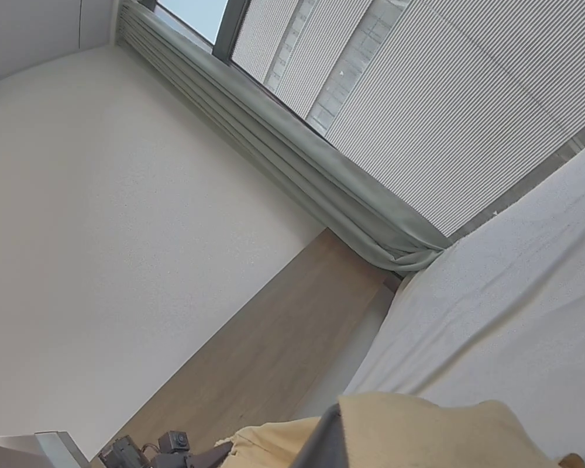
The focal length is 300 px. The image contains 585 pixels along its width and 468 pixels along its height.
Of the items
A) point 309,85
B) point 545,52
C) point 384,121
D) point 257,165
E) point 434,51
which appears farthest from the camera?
point 257,165

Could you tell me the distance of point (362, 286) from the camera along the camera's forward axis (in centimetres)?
136.6

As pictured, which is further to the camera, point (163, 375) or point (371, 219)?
point (371, 219)

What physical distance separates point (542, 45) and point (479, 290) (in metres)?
0.906

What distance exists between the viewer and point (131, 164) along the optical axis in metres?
1.439

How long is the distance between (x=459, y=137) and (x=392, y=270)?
73.9 cm

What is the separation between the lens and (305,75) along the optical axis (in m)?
1.395

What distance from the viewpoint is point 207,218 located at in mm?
1391

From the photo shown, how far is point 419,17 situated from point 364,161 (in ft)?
2.244

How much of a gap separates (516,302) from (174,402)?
1.022 meters

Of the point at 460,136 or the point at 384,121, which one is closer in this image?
the point at 460,136

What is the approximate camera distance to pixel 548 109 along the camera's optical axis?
81.3 centimetres

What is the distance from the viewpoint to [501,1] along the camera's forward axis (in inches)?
29.39

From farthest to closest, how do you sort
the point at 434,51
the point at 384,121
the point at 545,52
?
the point at 384,121, the point at 434,51, the point at 545,52

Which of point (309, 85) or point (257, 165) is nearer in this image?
point (309, 85)

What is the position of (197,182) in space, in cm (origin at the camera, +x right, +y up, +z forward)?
(-47.2, 25.0, 149.4)

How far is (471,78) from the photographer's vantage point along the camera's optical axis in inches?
37.33

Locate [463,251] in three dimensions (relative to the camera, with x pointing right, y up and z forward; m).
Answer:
(0.650, -0.066, 1.040)

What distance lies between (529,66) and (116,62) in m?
2.396

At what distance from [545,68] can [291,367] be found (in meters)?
1.442

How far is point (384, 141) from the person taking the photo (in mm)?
1304

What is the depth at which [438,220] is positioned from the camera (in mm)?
1314

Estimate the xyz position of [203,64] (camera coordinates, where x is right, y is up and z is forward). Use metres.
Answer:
(-0.500, 0.894, 1.515)
